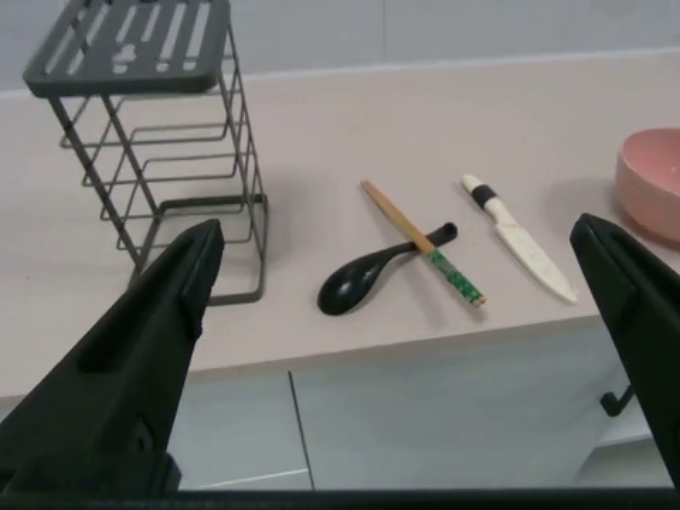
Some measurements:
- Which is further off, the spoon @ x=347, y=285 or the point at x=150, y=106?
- The point at x=150, y=106 is more distant.
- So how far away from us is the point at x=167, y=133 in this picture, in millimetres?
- Its depth is about 658 mm.
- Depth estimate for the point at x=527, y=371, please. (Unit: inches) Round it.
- Estimated at 17 in.
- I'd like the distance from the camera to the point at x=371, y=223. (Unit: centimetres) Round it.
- 48 cm or so.
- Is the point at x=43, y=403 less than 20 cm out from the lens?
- Yes
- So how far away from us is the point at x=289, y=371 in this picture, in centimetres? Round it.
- Somewhere near 37 cm.
